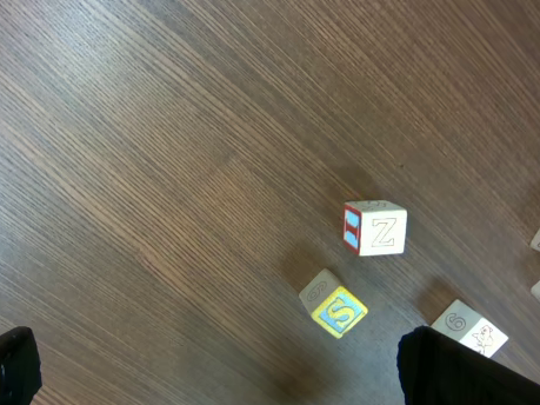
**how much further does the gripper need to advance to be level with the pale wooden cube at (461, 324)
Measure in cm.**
14.2

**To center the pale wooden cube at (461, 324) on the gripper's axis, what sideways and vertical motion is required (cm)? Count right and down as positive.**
[+17.2, +12.2]

